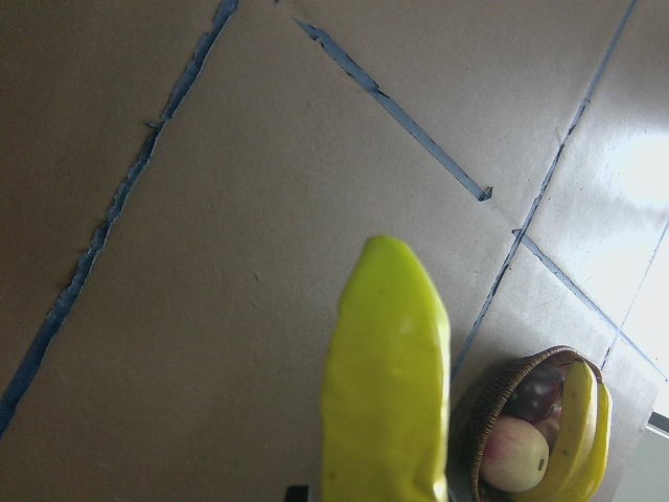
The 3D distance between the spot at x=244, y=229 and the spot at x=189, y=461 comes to 174 millimeters.
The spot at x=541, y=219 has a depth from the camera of 563 millimeters.
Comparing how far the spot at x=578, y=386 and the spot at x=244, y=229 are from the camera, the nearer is the spot at x=244, y=229.
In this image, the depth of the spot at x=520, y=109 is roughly 484 millimeters.
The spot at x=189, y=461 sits 352 millimeters from the camera.
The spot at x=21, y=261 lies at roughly 254 millimeters from the camera.
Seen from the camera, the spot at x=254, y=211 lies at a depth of 331 millimeters.
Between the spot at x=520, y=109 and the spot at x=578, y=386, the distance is 318 millimeters.
